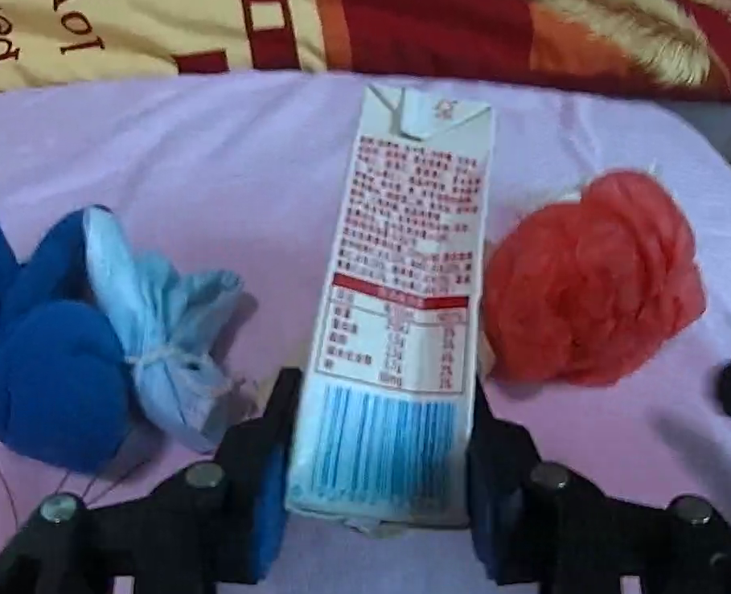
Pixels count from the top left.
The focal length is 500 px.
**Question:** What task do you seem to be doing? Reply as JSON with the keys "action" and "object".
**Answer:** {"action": "grasping", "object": "carton"}

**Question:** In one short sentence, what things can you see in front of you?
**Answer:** I can see a printed carton, a red bundle, a dark blue item, a light blue tied bundle, a pinkish-purple sheet and a patterned cloth, along with my black gripper.

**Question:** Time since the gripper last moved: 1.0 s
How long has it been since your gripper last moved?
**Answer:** 1.0 s

**Question:** depth of the crumpled red plastic bag at column 590, row 273
Report lengths in m. Tell me briefly.
**Answer:** Roughly 0.139 metres.

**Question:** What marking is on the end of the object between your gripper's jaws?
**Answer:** It has a blue striped barcode printed on it.

**Question:** What's the distance to the pink bedsheet at column 148, row 161 from the camera position, in m? Answer in a sentence.
**Answer:** The camera is 0.246 metres from the pink bedsheet at column 148, row 161.

